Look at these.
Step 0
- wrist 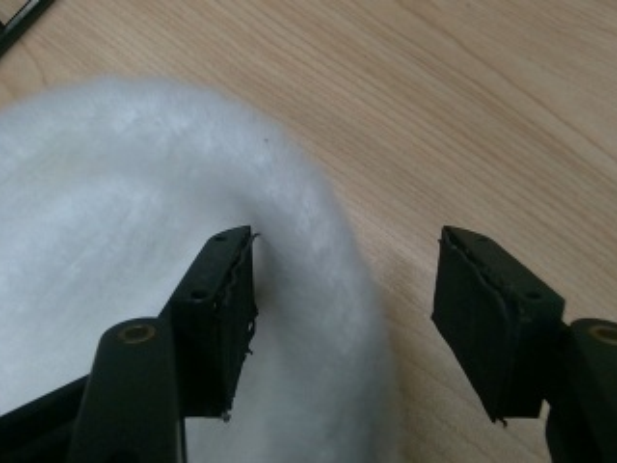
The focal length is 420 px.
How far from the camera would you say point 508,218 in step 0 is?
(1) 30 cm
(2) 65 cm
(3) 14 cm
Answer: (3) 14 cm
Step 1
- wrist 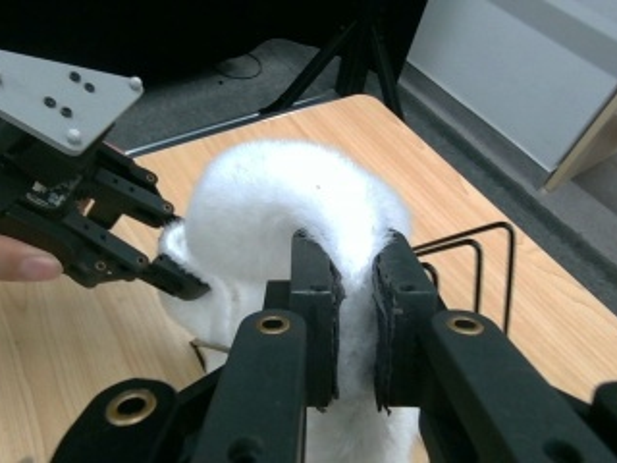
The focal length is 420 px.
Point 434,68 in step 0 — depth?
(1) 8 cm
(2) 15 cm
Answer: (2) 15 cm
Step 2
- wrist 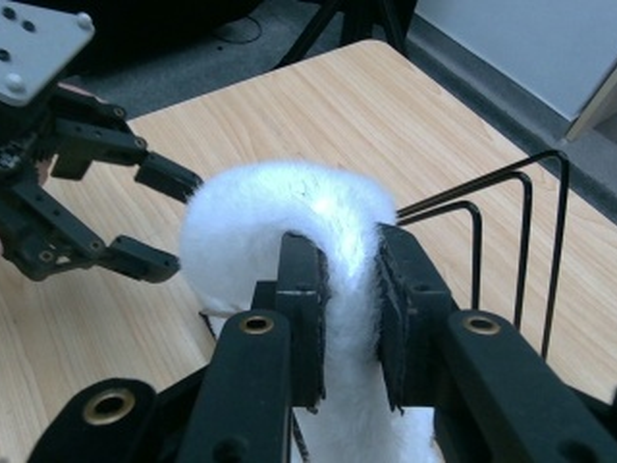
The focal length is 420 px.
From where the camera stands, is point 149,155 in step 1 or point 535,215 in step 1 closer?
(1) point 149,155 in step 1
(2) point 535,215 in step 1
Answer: (1) point 149,155 in step 1
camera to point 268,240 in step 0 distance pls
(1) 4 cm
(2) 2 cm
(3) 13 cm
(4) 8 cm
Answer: (3) 13 cm
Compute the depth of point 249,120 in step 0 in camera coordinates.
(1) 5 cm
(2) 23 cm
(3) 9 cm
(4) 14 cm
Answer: (4) 14 cm
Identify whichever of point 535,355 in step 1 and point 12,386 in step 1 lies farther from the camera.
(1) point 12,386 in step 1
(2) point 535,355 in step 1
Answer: (2) point 535,355 in step 1
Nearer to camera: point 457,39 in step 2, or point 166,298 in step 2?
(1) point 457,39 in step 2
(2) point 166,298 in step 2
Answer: (2) point 166,298 in step 2
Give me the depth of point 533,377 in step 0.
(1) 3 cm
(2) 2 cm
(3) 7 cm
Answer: (3) 7 cm
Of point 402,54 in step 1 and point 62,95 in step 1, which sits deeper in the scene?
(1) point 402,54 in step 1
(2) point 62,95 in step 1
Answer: (1) point 402,54 in step 1
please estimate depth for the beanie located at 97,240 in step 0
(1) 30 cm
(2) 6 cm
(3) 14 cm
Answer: (3) 14 cm
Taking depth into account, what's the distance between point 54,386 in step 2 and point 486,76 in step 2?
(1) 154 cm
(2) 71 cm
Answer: (1) 154 cm
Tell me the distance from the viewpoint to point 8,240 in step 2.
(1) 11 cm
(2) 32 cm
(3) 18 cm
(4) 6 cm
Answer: (3) 18 cm
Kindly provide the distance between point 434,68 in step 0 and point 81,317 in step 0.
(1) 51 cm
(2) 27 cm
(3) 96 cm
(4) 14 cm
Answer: (4) 14 cm
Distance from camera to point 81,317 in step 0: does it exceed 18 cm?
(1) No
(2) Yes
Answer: (1) No
